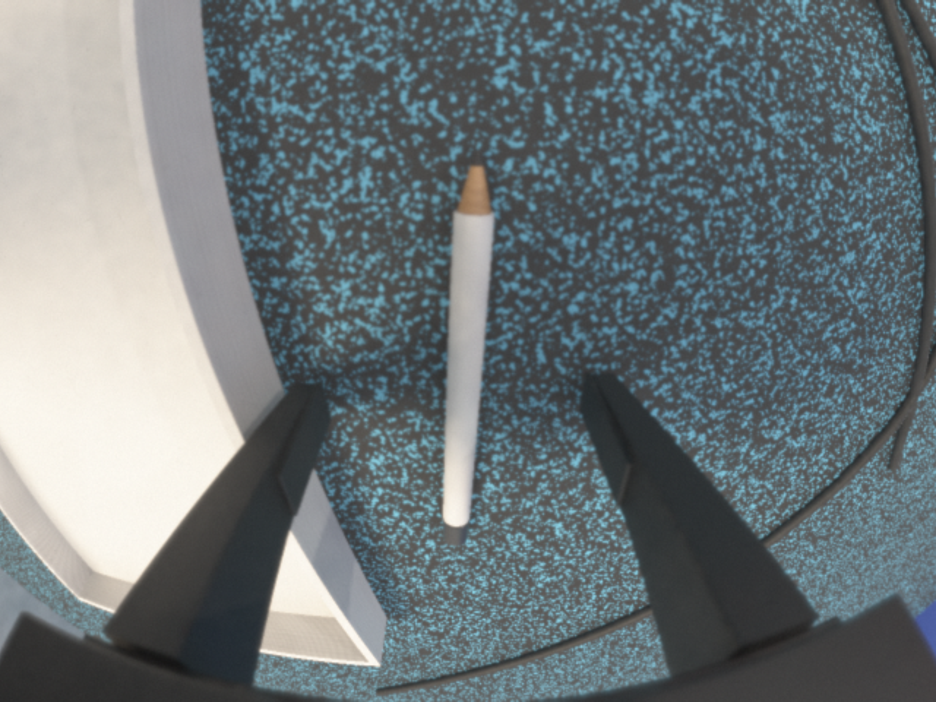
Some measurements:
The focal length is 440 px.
Relative to the end effector, pixel (22, 347) falls on the left.
In the wrist view, the vertical jog that puts the tool tip in line with the pen is 16 mm up.
Depth-wise, along the approach, pixel (70, 594) lies in front of the fingers by 14 mm.
